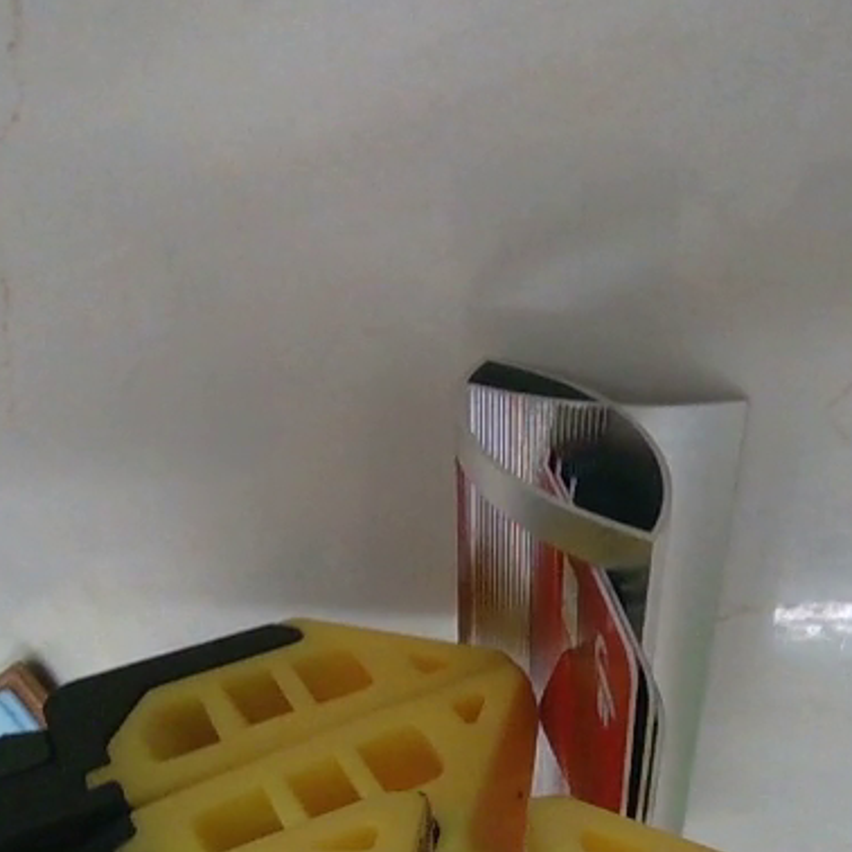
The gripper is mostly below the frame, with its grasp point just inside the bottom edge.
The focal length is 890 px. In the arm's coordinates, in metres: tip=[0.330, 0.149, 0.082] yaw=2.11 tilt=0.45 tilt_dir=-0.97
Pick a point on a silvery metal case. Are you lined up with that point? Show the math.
Silvery metal case: pixel (609, 636)
Spot straight below the gripper: (580, 673)
Error right in the image ≈ 0.003 m
Error up in the image ≈ 0.007 m
Image right, in the arm's axes = (cos(yaw), sin(yaw)) = (cos(2.11), sin(2.11)) = (-0.513, 0.858)
Image up, in the arm's axes = (-sin(yaw), cos(yaw)) = (-0.858, -0.513)
Move = error right × image right + error up × image up = 0.003 × (-0.513, 0.858) + 0.007 × (-0.858, -0.513) = (-0.008, -0.001) m
Goal = tip + move = (0.330, 0.149) + (-0.008, -0.001) = (0.322, 0.148) m
Distance to move = √((-0.008)² + (-0.001)²) = 0.008 m
Lined up (within 0.02 m)? 0.008 < 0.02, so yes
